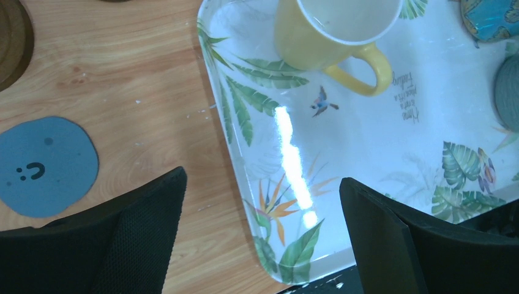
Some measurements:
In a list sorted by increasing x-coordinate, would an object exactly at the image centre come before or after the dark coaster at (507, 79)? Answer: Before
A vertical line starts at the photo's centre and slides sideways. To reach a side edge without ever crossing the grey-blue coaster at (49, 160), which way should it slide, right or left? Answer: Right
Which direction, right or left, would you tug the tray at (417, 140) to get it farther from the middle of the image? Answer: Right
